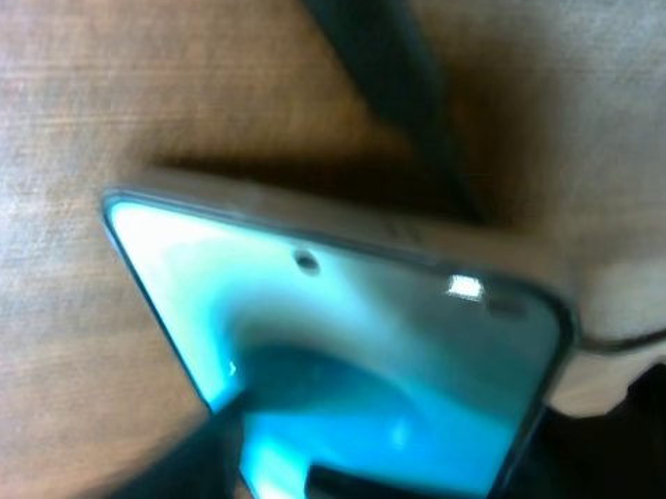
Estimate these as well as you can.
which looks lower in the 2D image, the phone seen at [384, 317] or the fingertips The fingertips
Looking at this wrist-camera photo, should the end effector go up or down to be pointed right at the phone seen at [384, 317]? Up
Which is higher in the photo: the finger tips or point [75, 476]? The finger tips
